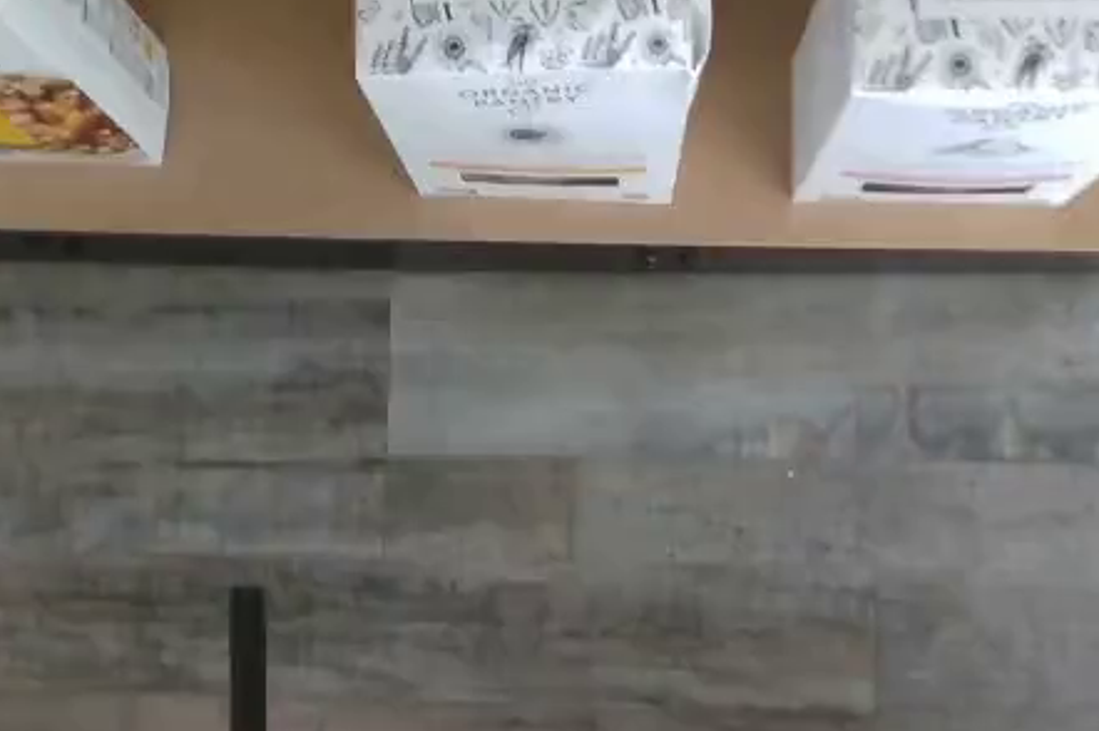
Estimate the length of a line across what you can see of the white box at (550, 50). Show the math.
Actual span ≈ 12.3 cm
Endpoints: (357, 48), (707, 53)
Span in pixels = sqrt((707 - 357)^2 + (53 - 48)^2) = 350 px
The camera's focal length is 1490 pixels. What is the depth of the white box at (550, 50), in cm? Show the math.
Depth = focal length * actual span / span in pixels = 1490 * 12.3 / 350 = 52.4 cm
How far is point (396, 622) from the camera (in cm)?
76.7
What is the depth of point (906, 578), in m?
0.74
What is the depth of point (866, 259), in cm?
75.4
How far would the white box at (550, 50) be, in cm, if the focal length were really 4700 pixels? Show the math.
Depth = focal length * actual span / span in pixels = 4700 * 12.3 / 350 = 165.2 cm
